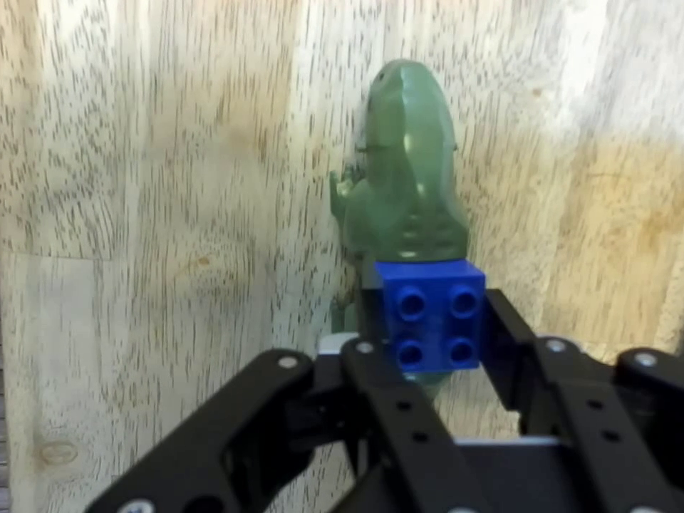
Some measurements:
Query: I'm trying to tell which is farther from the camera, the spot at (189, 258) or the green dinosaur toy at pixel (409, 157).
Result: the spot at (189, 258)
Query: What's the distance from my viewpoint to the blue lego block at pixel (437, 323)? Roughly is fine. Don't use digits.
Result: sixteen centimetres
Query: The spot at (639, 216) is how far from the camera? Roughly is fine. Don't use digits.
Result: twenty-five centimetres
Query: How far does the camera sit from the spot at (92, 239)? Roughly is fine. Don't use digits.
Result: twenty-one centimetres
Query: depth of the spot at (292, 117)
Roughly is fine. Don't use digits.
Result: twenty-one centimetres
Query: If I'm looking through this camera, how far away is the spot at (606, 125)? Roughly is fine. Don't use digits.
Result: twenty-three centimetres
